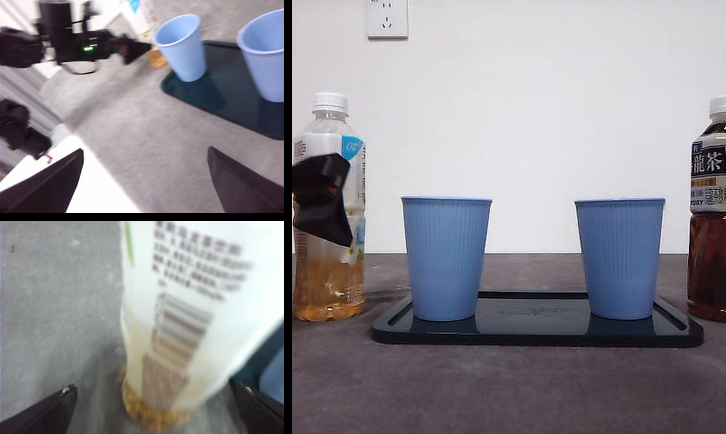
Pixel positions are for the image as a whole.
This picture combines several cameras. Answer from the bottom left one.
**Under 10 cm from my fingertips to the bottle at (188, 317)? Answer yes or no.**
yes

